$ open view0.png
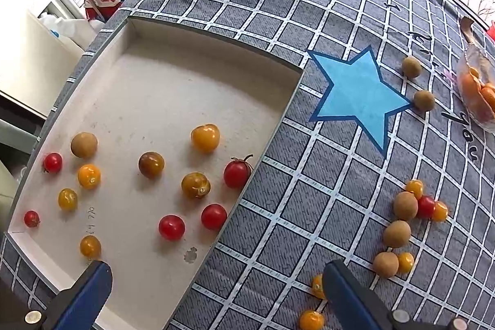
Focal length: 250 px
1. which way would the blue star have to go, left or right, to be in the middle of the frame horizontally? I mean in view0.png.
Left
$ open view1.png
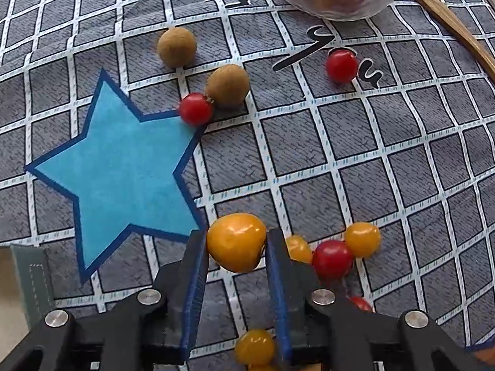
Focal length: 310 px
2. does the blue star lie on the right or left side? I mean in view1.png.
Left
